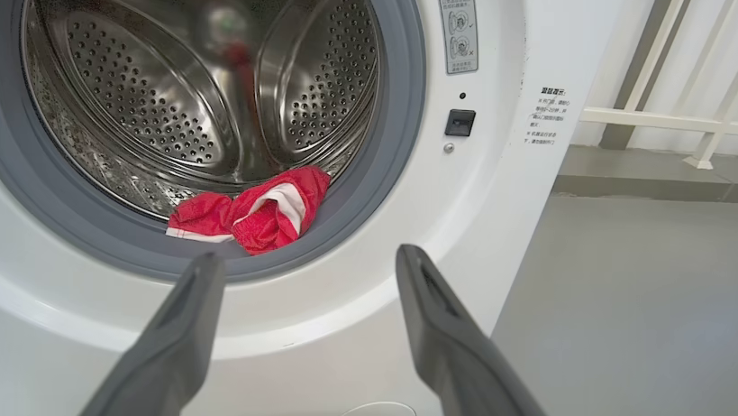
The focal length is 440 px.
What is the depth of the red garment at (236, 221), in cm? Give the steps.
Real size ≈ 13.3 cm
Endpoints: (180, 237), (322, 199)
Size in the image = √((322 - 180)² + (237 - 199)²) = 147 px
Distance = focal length · real size / size in the image = 440 · 13.3 / 147 = 39.8 cm
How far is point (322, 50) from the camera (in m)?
0.565
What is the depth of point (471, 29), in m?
0.301
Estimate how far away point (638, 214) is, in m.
1.195
